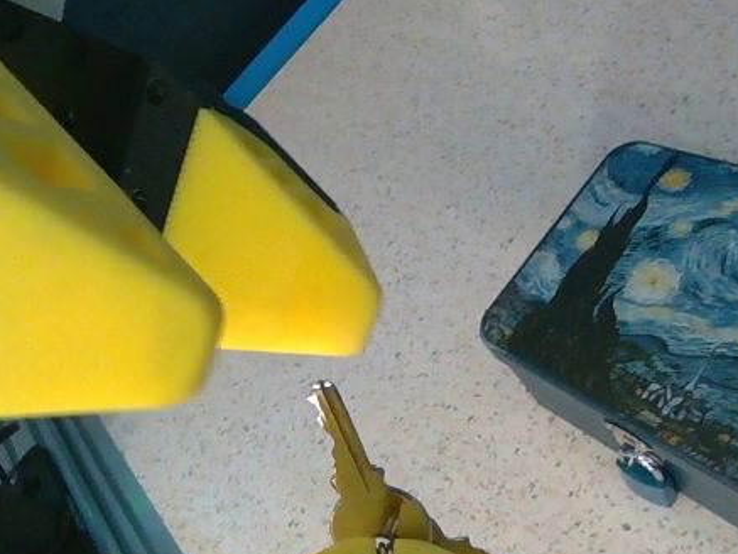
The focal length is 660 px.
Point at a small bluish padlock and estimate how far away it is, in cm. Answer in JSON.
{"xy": [642, 470], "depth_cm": 29.2}
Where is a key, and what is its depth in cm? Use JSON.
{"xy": [348, 446], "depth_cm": 10.3}
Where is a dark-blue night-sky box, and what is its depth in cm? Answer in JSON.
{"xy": [732, 323], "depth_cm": 25.9}
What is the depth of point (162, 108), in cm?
14.8
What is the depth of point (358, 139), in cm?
57.4
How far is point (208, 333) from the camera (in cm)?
8.0
